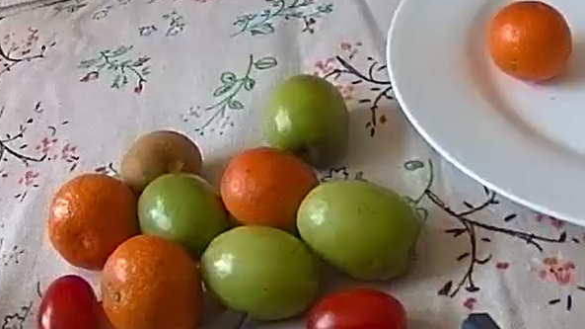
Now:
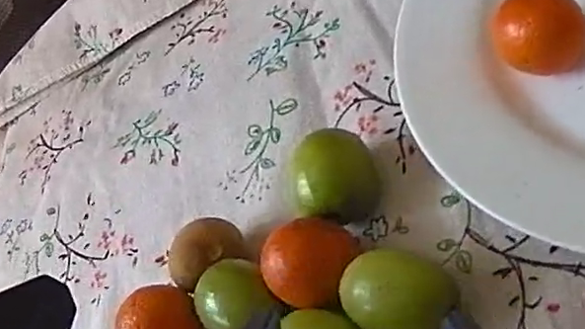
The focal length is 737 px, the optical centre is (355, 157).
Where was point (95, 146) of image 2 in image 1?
[55, 64]
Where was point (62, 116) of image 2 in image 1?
[27, 33]
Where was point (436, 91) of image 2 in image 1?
[423, 70]
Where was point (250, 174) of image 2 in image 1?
[215, 112]
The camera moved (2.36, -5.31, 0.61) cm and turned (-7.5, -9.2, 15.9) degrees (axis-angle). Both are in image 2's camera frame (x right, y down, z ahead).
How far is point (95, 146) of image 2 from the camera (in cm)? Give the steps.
Same point in image 1: (55, 64)
Lens distortion: too large to triangulate
Depth ≈ 36.2 cm
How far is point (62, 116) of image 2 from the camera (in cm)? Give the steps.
Same point in image 1: (27, 33)
Lens distortion: too large to triangulate
Depth ≈ 39.6 cm
